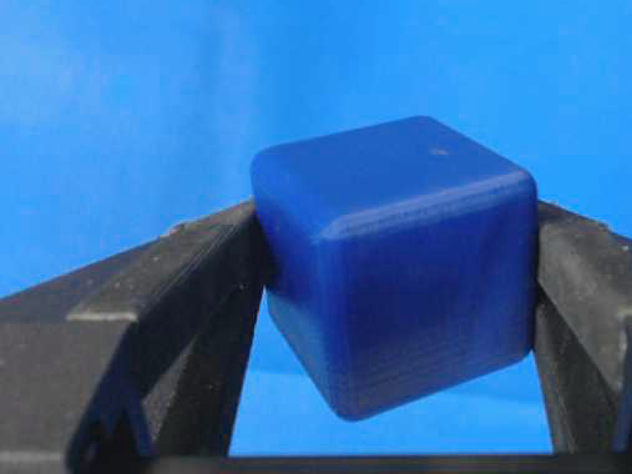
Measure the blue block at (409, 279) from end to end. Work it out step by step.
Physical span: about 5.1 cm
Edge pixels: (378, 125), (432, 393)
Span in pixels = sqrt((432 - 378)^2 + (393 - 125)^2) = 273 px
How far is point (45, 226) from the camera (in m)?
0.32
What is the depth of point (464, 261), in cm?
12.8
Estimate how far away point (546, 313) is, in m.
0.13
